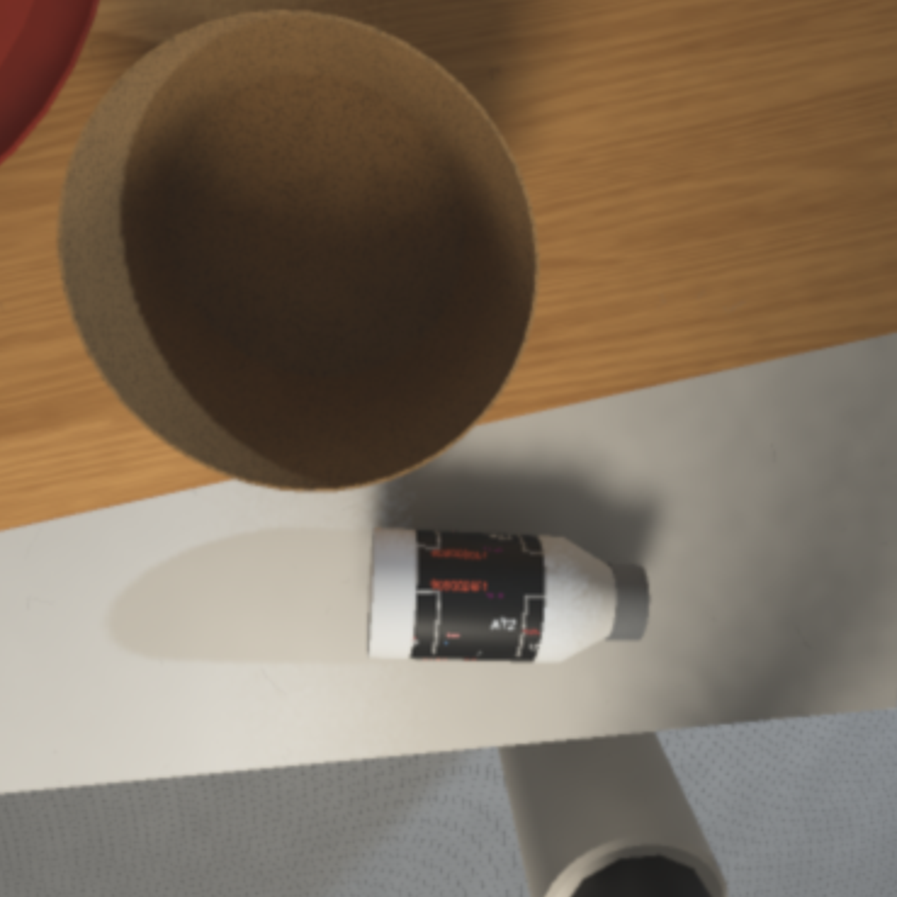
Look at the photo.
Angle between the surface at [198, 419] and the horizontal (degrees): 85°
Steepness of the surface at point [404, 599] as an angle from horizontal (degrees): 21°
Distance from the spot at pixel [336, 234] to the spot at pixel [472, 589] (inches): 5.2 inches
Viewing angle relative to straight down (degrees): 18°
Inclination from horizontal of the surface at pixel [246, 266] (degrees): 0°
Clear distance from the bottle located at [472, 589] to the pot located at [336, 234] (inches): 1.9 inches
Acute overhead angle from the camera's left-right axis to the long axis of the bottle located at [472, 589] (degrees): 5°
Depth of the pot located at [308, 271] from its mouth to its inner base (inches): 3.6 inches
